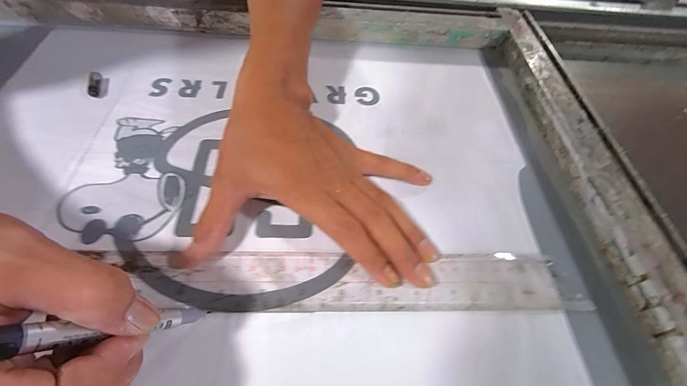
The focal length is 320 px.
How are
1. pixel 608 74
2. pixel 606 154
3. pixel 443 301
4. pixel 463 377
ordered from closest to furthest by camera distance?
pixel 463 377 → pixel 443 301 → pixel 606 154 → pixel 608 74

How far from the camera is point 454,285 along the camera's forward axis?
0.727 ft

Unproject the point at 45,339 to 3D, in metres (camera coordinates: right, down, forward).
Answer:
(-0.113, 0.056, 0.122)

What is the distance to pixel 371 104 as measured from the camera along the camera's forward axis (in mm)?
325

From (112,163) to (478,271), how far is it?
29.2cm

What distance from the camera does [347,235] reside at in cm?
20.5

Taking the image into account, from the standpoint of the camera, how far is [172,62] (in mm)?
333

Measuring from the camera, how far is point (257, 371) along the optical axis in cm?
18.6

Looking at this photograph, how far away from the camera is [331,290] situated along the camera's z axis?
0.701ft

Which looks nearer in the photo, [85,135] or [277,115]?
[277,115]

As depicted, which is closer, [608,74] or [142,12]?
[142,12]

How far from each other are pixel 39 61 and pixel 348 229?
0.351 m

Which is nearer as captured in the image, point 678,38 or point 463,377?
point 463,377

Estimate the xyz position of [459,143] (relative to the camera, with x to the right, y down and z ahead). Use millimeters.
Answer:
(108, -46, 300)

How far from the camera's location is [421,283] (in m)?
0.215

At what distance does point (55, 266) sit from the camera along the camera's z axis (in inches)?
5.00

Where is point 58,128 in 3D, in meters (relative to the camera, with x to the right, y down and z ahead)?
(-0.242, -0.055, 0.273)

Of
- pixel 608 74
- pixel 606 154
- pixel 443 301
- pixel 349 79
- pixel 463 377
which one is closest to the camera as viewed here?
pixel 463 377

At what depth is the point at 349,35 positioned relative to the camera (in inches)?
14.70

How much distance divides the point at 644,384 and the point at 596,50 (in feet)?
1.337

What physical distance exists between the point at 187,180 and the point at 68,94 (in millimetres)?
154

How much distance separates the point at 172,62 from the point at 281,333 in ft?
0.966

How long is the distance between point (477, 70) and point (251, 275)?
0.323 meters
